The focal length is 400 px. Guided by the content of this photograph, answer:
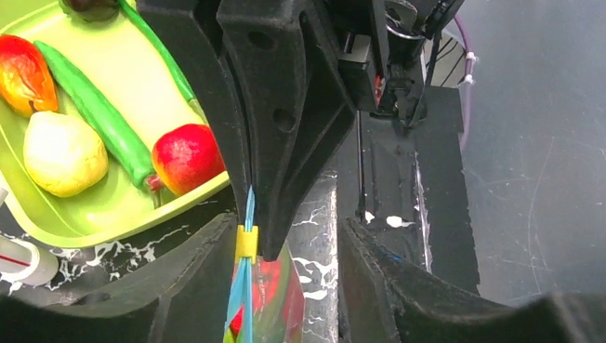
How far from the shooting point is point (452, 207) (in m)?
0.454

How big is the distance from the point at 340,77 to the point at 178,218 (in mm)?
315

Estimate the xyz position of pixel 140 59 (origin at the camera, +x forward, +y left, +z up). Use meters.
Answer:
(0.487, 0.199, 0.137)

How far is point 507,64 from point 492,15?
0.086 meters

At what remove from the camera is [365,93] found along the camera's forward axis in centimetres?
16.9

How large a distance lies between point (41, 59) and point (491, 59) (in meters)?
0.556

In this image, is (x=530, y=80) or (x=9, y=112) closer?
(x=9, y=112)

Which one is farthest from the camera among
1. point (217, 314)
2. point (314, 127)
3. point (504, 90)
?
point (504, 90)

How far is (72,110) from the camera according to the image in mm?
447

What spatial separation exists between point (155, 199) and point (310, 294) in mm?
185

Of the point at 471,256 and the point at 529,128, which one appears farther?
the point at 529,128

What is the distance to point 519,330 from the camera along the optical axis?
0.036 m

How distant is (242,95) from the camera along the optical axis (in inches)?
5.32

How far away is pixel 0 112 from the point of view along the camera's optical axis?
41.1 cm

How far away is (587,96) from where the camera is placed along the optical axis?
0.536m

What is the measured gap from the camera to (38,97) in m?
0.413

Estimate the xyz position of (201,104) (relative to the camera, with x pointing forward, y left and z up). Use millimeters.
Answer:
(144, 37, 24)

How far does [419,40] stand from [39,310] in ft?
1.622

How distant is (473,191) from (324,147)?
33.3cm

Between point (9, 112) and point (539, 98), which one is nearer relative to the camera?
point (9, 112)

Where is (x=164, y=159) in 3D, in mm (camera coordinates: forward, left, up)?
(370, 129, 11)

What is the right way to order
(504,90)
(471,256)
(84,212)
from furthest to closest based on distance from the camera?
(504,90) → (471,256) → (84,212)

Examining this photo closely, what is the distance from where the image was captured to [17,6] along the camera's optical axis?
46.5cm
